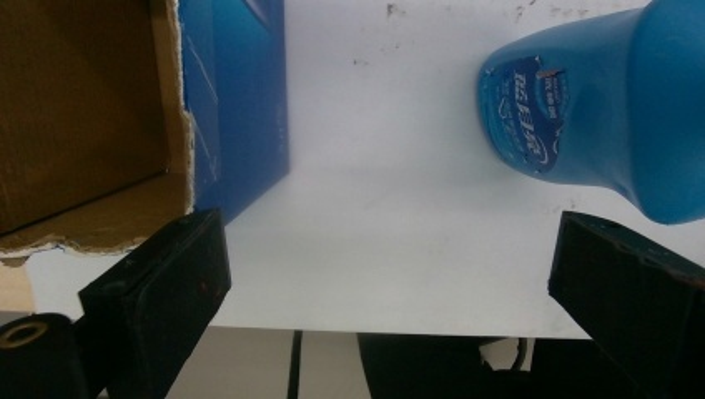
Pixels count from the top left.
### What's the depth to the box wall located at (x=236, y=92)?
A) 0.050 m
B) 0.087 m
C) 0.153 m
C

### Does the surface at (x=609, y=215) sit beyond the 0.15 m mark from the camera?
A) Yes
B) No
A

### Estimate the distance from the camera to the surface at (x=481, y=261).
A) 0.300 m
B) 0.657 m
A

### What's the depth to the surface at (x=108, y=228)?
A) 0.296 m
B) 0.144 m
B

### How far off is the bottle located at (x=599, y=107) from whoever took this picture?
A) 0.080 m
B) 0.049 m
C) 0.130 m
C

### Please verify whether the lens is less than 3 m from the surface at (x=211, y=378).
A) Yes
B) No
A

